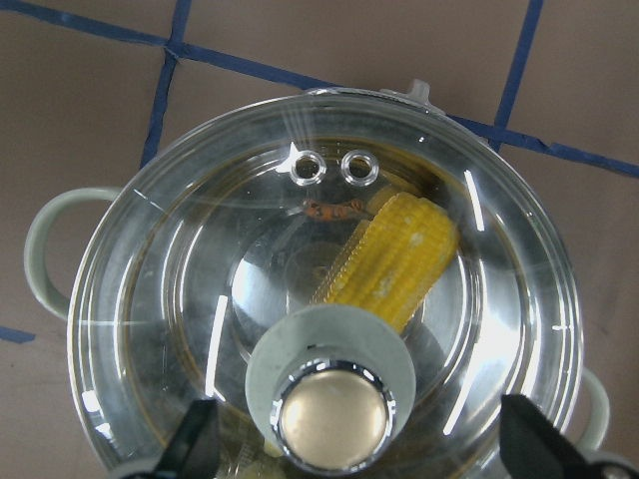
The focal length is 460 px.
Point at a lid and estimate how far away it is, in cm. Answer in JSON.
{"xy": [351, 205], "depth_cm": 29.3}
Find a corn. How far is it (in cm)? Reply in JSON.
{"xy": [395, 254], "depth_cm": 24.8}
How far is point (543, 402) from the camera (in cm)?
23.1
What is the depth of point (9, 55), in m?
0.32
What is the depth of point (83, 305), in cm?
21.5
